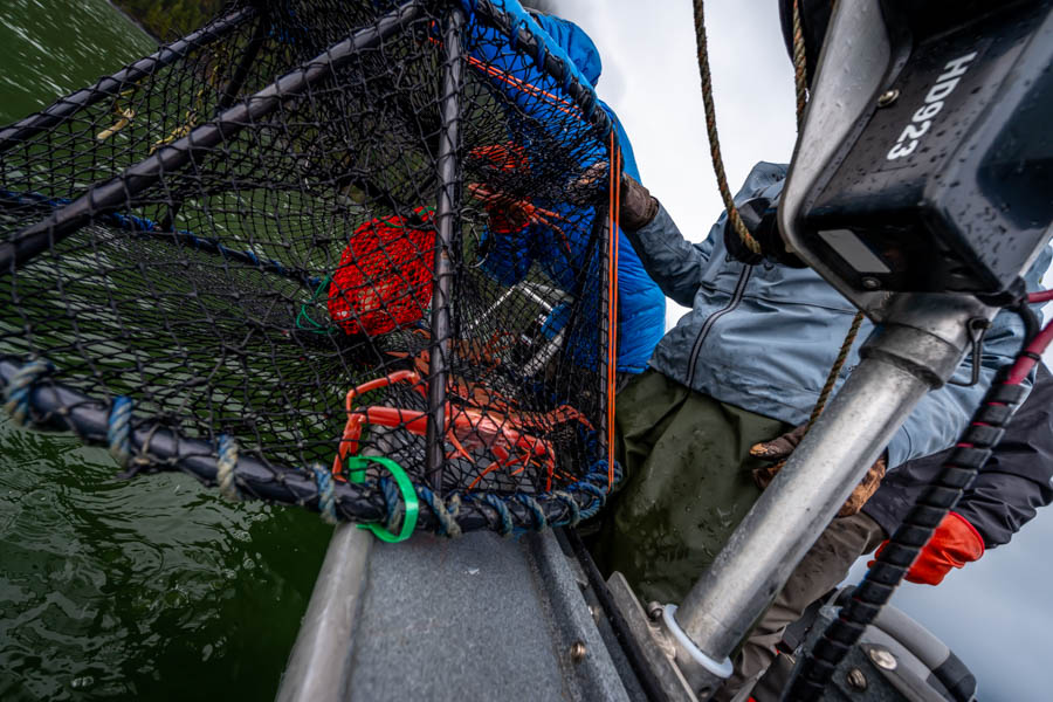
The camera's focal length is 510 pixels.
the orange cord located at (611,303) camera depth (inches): 34.2
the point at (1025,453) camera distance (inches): 49.9
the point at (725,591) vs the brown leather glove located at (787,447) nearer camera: point at (725,591)
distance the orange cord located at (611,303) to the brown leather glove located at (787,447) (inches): 15.4
